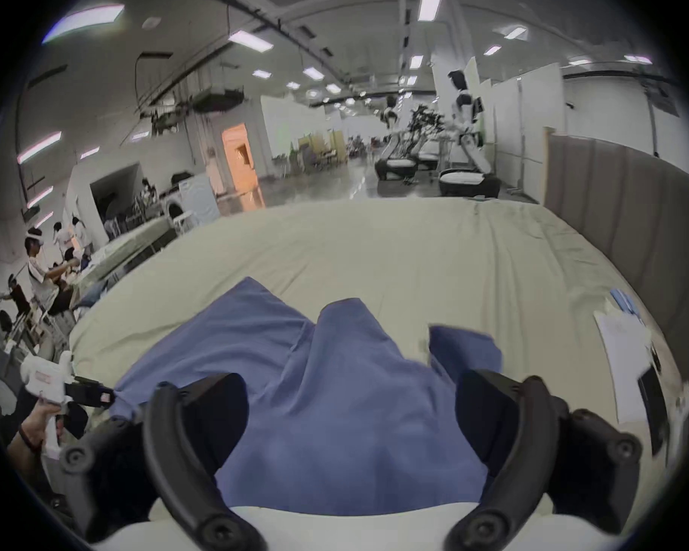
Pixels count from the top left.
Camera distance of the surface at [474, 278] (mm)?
Maybe 372 millimeters.
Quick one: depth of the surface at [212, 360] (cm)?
Depth: 28.5 centimeters.
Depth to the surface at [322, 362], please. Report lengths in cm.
Around 27.3 centimeters.
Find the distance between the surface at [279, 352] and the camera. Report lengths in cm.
About 29.3 centimeters from the camera.
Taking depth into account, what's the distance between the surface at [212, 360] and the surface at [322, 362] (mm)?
About 182 millimeters, straight-line.
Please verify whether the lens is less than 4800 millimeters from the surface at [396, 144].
yes
